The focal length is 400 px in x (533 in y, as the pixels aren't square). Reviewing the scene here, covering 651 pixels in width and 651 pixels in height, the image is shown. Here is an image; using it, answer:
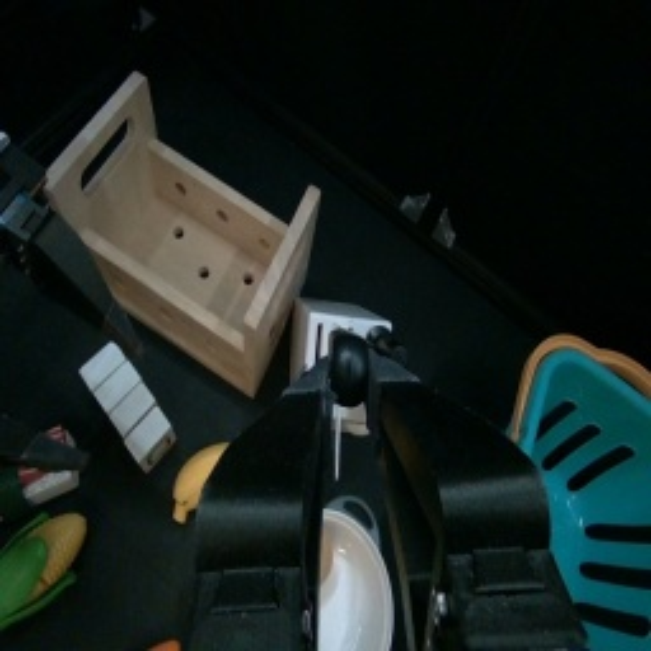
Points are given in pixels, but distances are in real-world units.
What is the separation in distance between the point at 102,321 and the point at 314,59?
362 mm

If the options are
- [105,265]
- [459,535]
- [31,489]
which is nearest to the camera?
[459,535]

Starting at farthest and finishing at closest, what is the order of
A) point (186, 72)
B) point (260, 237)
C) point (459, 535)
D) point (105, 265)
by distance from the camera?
point (186, 72) → point (260, 237) → point (105, 265) → point (459, 535)

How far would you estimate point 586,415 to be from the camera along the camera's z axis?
15.88 inches

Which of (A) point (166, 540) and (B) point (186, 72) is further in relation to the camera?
(B) point (186, 72)

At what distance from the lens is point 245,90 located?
561 mm

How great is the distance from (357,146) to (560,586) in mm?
506

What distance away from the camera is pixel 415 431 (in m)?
0.09

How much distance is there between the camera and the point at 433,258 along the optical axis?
536 millimetres

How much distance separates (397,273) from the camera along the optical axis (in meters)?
0.52

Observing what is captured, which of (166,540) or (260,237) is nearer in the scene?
(166,540)

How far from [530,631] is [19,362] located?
1.578 feet

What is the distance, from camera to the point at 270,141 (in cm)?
56.1

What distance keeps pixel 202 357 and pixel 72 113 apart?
309 millimetres

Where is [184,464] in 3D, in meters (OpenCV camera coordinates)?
(-0.141, 0.104, 0.393)

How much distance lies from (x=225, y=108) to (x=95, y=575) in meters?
0.46

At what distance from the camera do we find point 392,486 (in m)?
0.12

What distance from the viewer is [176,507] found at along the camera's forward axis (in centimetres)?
36.6

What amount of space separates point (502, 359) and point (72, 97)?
0.60 m

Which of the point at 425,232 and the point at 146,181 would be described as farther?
the point at 425,232

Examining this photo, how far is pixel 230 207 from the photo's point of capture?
1.412ft

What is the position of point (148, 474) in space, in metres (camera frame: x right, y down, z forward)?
(-0.173, 0.109, 0.383)

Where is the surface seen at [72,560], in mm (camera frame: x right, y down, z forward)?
(-221, 154, 342)
